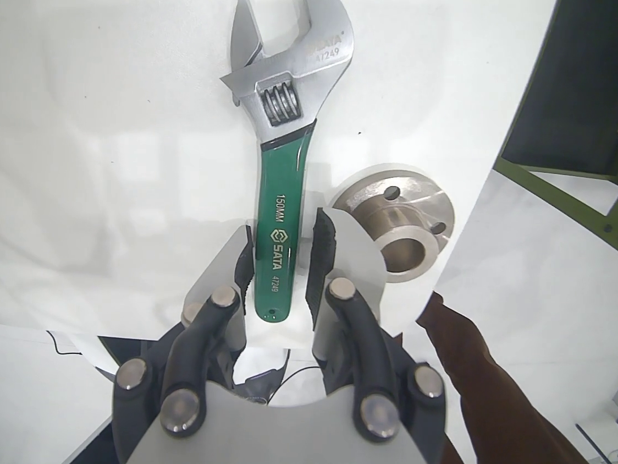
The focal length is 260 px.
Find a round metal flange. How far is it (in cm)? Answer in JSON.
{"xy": [402, 208], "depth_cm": 10.7}
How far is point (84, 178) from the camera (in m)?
0.118
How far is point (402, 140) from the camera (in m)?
0.101
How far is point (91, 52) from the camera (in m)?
0.090
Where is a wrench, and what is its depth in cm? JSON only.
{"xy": [282, 91], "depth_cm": 8.9}
